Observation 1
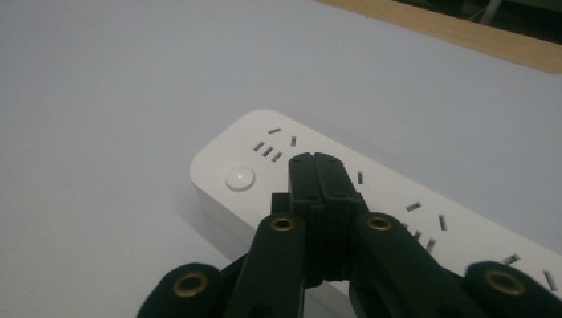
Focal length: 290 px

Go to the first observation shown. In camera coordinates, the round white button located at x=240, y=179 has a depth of 14.7 centimetres.
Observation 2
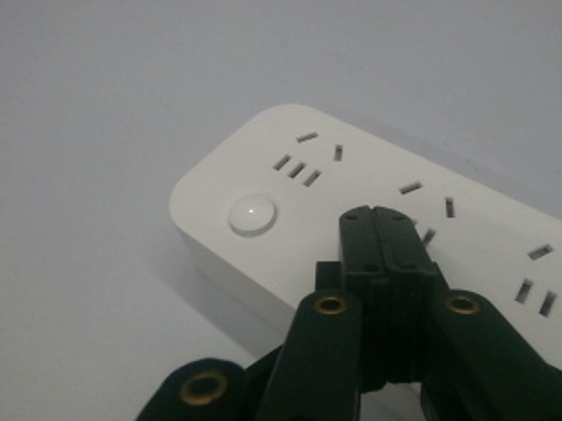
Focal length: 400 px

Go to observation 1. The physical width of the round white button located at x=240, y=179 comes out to 1.4 centimetres.
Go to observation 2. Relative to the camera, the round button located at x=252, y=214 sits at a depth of 12.2 centimetres.
